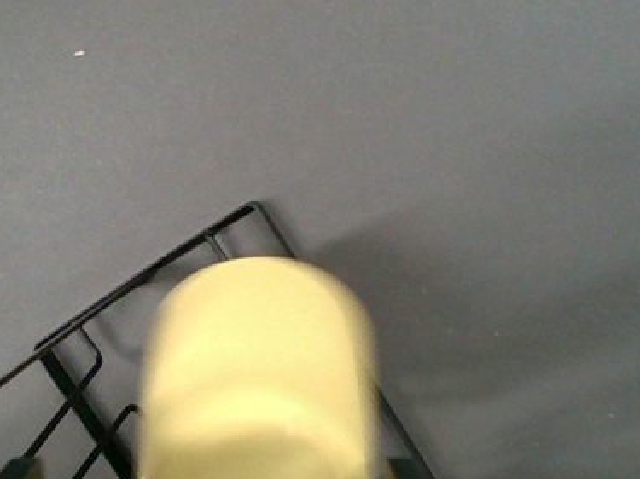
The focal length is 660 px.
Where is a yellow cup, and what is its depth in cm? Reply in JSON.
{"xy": [256, 449], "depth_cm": 16.2}
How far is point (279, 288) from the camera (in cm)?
21.2
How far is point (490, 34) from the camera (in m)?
0.279
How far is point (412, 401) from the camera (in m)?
0.311
